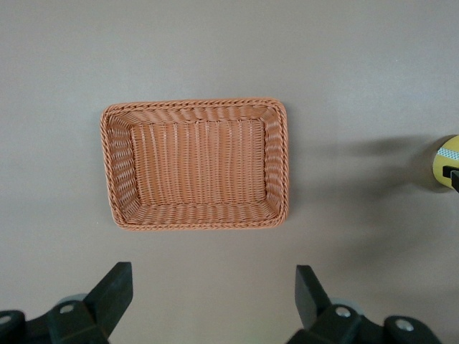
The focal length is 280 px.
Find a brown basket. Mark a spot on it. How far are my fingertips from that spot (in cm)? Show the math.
Where the fingertips would meet: at (214, 280), depth ≈ 16.4 cm
Brown basket: at (191, 164), depth ≈ 58.2 cm
Ahead = object depth − fingertip depth = 58.2 − 16.4 = 41.8 cm
Right of the fingertips ≈ -7.3 cm
Down from the fingertips ≈ -8.4 cm
Distance = √(ahead² + right² + down²) = √(41.8² + (-7.3)² + (-8.4)²) = 43.3 cm
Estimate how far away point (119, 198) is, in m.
0.551
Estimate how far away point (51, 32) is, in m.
0.547
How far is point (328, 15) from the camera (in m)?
0.531
